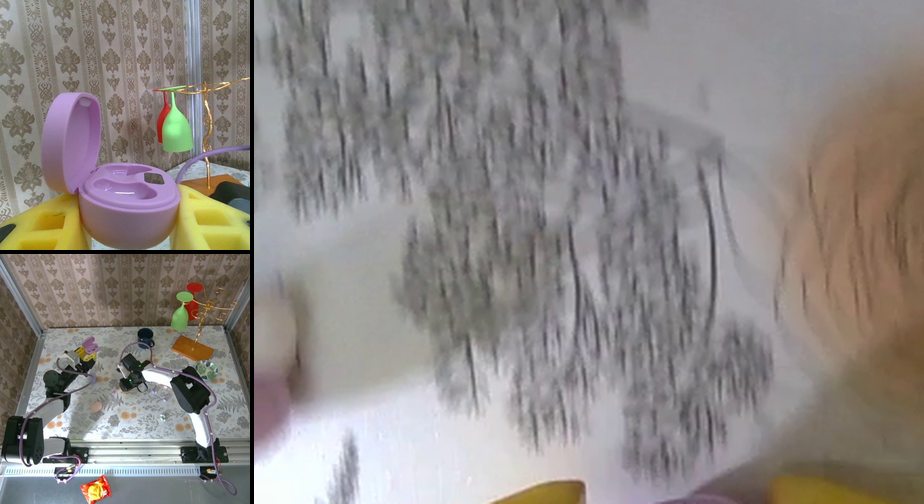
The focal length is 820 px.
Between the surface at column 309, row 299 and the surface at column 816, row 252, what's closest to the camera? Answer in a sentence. That's the surface at column 816, row 252.
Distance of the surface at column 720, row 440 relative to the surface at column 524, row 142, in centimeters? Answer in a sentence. It's about 4.3 cm.
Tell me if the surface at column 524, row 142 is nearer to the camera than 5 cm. No
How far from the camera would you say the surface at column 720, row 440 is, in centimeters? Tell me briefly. Looks like 9.7 cm.
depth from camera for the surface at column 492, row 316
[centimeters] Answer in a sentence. I'd estimate 10.5 cm.
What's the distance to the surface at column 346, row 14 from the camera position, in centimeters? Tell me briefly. About 10.6 cm.
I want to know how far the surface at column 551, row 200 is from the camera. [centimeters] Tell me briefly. Somewhere near 10.0 cm.
